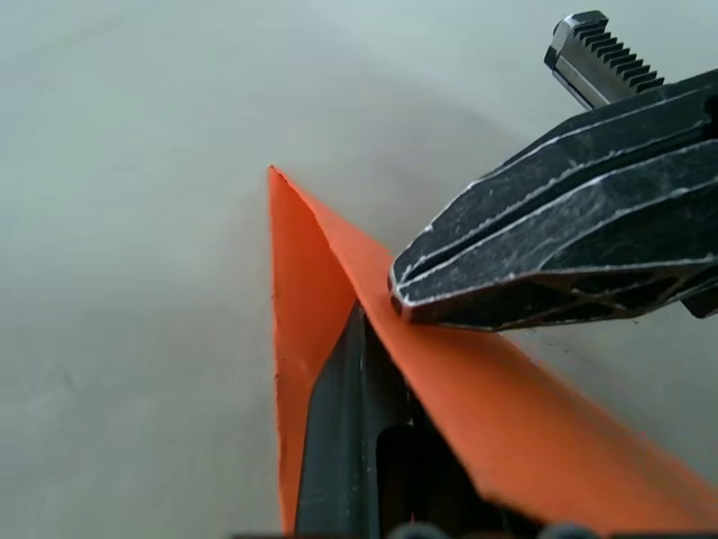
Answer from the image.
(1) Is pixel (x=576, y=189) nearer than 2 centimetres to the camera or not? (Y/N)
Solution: N
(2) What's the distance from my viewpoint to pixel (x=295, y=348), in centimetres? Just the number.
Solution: 9
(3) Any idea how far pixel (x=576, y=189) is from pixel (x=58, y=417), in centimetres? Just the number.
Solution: 10
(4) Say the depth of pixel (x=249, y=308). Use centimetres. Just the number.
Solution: 10
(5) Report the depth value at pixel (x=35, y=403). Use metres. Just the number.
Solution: 0.08
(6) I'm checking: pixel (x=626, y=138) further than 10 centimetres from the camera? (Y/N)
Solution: N
